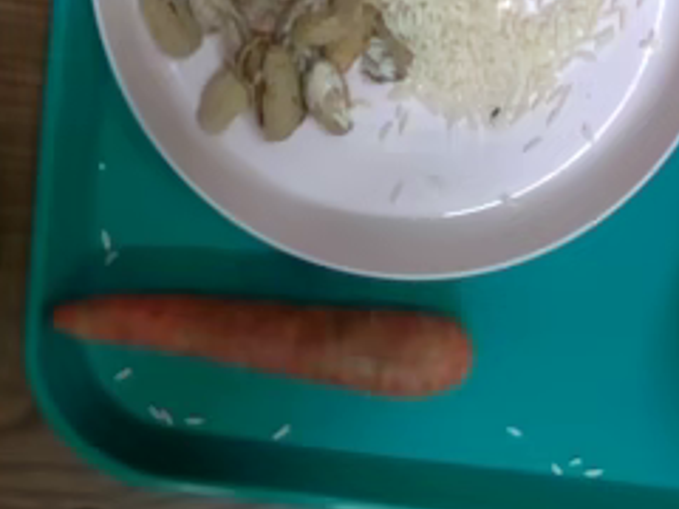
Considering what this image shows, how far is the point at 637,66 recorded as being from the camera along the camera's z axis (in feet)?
0.91

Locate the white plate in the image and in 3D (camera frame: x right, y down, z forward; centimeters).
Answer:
(671, 63), at (10.2, -5.8, 27.2)

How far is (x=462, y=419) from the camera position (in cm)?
31.0

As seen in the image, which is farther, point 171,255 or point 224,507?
point 224,507

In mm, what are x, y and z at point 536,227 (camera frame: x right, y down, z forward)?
(62, -8, 282)

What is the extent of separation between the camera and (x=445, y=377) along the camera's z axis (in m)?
0.28

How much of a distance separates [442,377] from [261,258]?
0.226 ft

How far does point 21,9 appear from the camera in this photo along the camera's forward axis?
0.28 meters

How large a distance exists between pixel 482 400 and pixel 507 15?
0.414 feet

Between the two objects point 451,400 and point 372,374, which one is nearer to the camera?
point 372,374

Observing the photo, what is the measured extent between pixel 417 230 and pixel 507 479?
94 mm

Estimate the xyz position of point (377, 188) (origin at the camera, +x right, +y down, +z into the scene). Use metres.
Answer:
(0.013, -0.021, 0.289)

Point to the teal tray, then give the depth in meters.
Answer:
(643,374), 0.306 meters

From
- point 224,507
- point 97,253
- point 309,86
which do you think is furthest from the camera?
point 224,507

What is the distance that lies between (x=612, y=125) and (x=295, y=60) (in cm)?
10.0

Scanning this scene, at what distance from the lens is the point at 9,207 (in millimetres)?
296

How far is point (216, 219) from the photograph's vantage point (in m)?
0.29

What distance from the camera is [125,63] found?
10.54 inches

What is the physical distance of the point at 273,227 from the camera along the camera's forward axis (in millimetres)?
281
